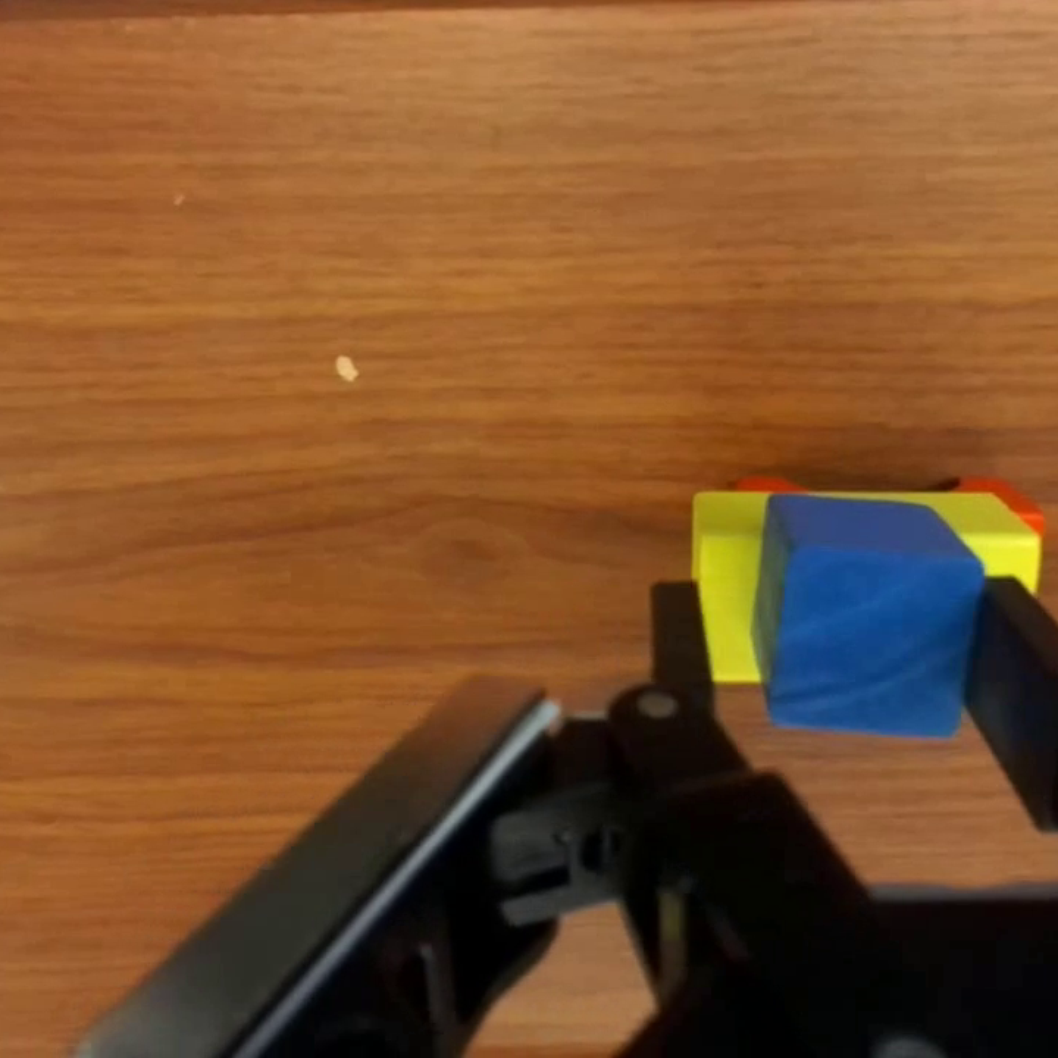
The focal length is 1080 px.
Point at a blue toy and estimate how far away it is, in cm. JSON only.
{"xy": [873, 578], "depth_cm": 16.2}
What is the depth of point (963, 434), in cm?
25.0
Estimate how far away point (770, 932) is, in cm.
8.3
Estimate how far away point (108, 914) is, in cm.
29.0
